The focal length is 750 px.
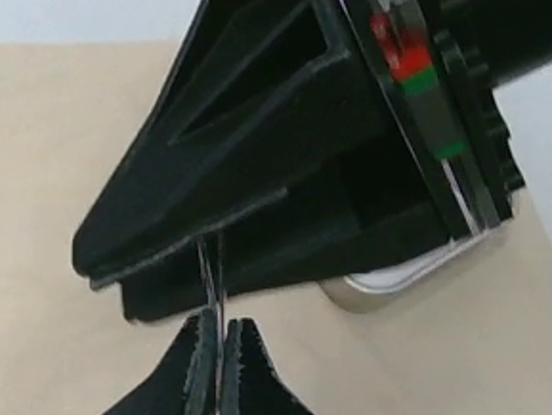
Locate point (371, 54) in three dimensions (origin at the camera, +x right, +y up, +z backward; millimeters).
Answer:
(19, 30, -151)

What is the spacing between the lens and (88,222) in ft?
0.595

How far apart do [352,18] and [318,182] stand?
0.045 meters

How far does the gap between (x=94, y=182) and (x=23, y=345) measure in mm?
130

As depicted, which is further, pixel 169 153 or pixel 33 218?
pixel 33 218

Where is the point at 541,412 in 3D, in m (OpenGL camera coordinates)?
(0.174, -0.134, -0.488)

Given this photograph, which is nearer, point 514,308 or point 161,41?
point 514,308

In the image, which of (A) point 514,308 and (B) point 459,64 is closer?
(B) point 459,64

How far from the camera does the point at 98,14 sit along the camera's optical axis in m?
0.627

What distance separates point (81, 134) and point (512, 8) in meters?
0.428

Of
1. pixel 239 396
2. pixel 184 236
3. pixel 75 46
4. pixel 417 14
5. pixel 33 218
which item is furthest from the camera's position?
pixel 75 46

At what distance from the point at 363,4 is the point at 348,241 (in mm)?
57

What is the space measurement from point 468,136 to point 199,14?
0.246 feet

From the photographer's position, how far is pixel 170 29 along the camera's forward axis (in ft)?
2.067

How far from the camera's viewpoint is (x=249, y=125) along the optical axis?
16.1 cm

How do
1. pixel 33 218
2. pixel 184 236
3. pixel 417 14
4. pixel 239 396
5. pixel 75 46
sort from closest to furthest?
pixel 239 396, pixel 417 14, pixel 184 236, pixel 33 218, pixel 75 46

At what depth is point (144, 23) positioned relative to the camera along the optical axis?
628 mm

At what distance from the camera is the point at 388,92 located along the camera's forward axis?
0.154 m

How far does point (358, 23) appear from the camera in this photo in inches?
6.06

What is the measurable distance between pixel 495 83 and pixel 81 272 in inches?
4.37

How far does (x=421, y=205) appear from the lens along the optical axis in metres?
0.180

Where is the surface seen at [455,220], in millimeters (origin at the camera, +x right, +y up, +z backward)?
(43, -3, -184)

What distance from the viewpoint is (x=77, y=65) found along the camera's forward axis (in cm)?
59.0
